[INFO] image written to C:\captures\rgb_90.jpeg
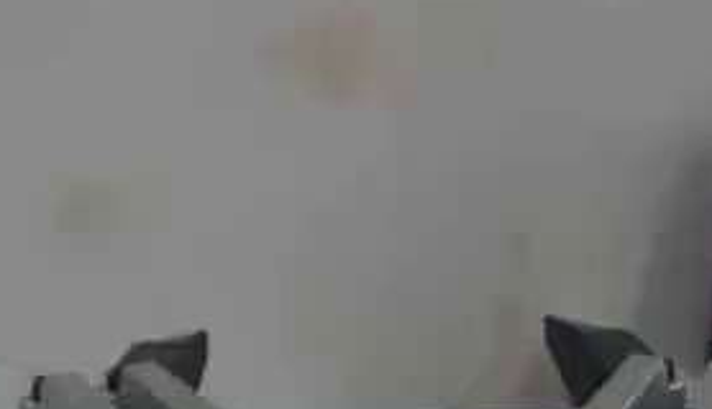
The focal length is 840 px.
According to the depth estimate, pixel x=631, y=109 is 74.4 cm from the camera.
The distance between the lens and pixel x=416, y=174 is 72.2 cm.
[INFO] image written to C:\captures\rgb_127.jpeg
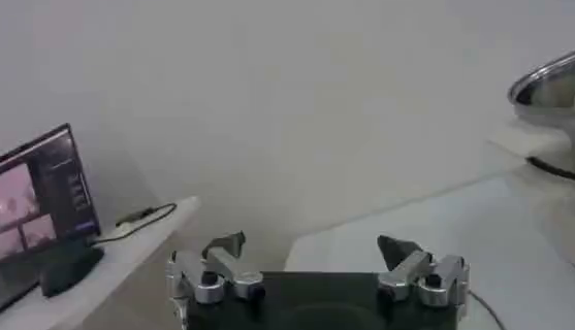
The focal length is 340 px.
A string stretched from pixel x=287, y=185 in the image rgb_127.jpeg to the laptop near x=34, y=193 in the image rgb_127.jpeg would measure 57.2 cm.
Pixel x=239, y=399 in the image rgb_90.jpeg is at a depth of 72.5 cm.
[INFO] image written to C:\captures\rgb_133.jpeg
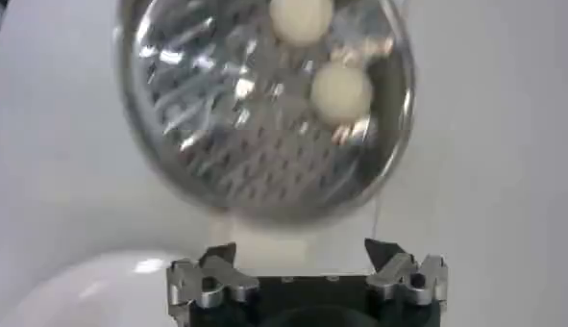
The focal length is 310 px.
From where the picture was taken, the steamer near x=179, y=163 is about 30.6 cm away.
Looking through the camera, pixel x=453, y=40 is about 58.9 cm away.
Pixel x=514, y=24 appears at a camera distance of 64.1 cm.
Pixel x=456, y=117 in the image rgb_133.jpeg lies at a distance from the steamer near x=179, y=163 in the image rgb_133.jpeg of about 52.1 cm.
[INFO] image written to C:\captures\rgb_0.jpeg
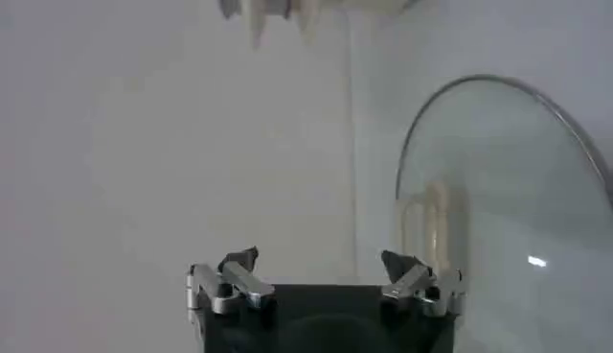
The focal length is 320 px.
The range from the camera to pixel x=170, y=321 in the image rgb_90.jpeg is 70.6 cm.
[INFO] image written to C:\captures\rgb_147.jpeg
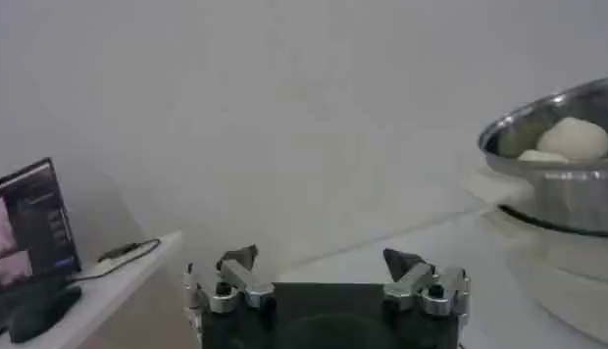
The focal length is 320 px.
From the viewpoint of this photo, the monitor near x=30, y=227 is 69.7 cm away.
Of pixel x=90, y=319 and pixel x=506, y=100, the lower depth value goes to pixel x=90, y=319.
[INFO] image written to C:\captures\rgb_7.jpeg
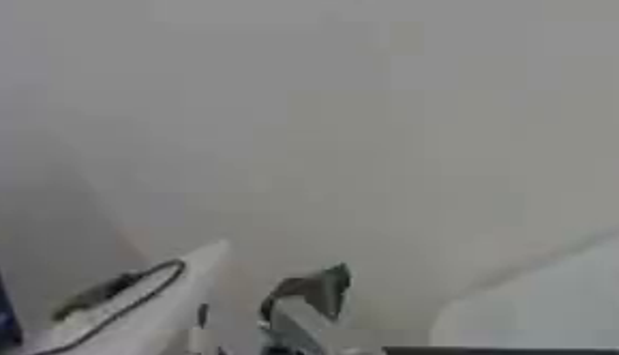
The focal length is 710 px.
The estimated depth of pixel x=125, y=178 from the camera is 87.8 cm.
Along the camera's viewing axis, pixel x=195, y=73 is 79.9 cm out.
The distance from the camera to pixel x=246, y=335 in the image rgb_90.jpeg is 71.9 cm.
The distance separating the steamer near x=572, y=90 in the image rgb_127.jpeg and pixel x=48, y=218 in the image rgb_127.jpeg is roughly 100.0 cm.
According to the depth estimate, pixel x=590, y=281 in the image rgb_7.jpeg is 68.5 cm from the camera.
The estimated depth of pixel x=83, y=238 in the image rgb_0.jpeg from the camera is 60.0 cm.
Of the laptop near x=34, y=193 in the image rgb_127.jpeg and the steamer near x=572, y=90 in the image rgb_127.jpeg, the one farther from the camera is the laptop.
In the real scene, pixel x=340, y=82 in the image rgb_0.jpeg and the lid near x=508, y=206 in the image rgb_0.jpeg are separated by 45.6 cm, point to point.
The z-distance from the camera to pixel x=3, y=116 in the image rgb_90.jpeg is 66.2 cm.
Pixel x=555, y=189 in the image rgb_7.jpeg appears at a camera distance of 73.3 cm.
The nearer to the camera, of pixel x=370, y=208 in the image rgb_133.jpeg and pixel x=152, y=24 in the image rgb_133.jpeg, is pixel x=152, y=24 in the image rgb_133.jpeg.
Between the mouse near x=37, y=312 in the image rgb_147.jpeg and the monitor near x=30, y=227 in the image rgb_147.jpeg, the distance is 33.1 cm.
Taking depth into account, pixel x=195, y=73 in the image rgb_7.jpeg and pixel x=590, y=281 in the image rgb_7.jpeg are 47.1 cm apart.
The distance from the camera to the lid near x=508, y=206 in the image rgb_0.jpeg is 24.9 cm.
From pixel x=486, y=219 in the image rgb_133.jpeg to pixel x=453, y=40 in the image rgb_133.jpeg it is 34.5 cm.
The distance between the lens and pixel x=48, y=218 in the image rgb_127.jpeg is 77.3 cm.
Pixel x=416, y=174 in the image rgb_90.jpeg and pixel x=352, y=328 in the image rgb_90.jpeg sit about 14.4 cm from each other.
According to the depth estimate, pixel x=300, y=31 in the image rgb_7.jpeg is 74.3 cm from the camera.
